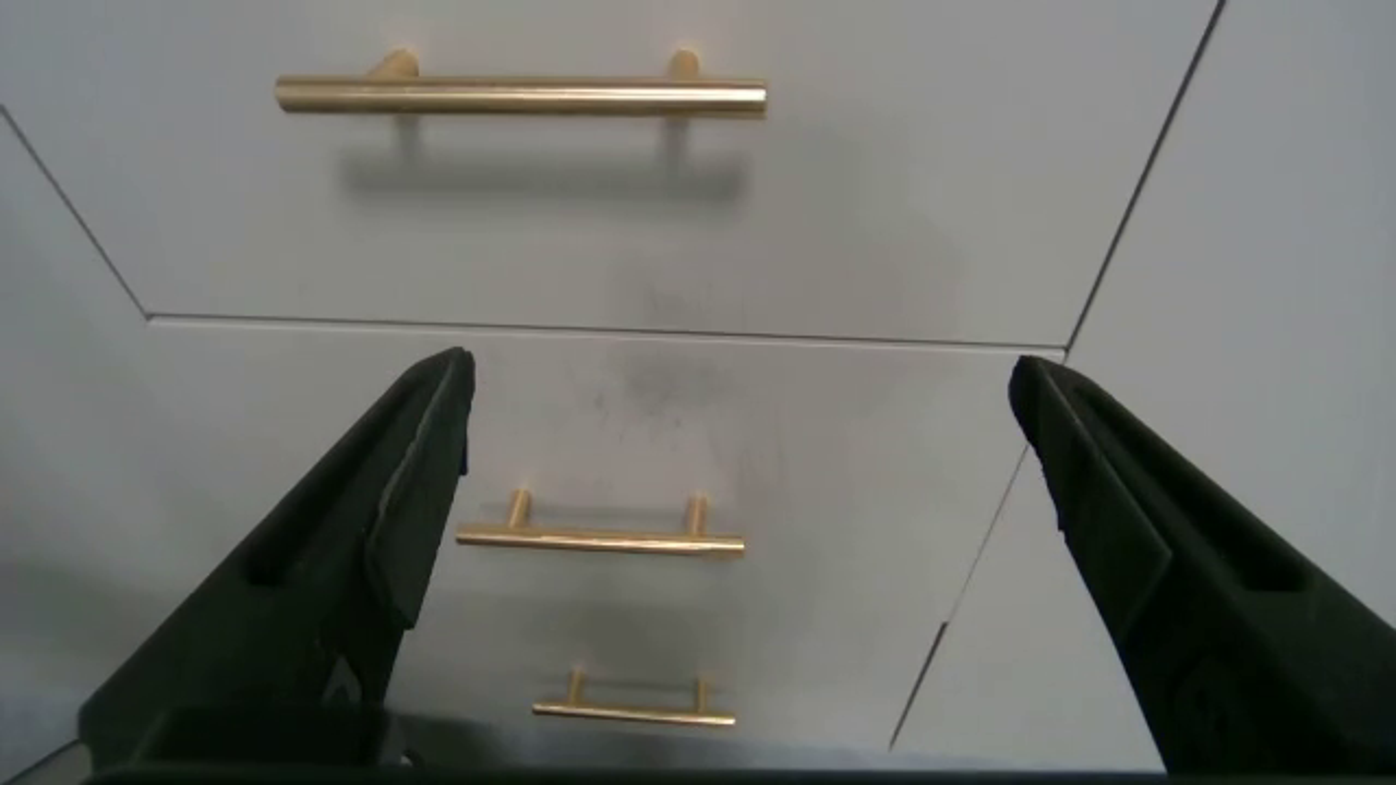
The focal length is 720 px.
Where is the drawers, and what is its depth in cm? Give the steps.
Pixel: (653, 260)
Opposite edges: (49, 172), (1137, 172)
Apparent size = 1137 − 49 = 1088 px
Physical size ≈ 39.2 cm
Distance from the camera = focal length × physical size / apparent size = 720 × 39.2 / 1088 = 25.9 cm
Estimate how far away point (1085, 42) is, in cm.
22.4
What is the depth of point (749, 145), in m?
0.24
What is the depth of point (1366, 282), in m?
0.29
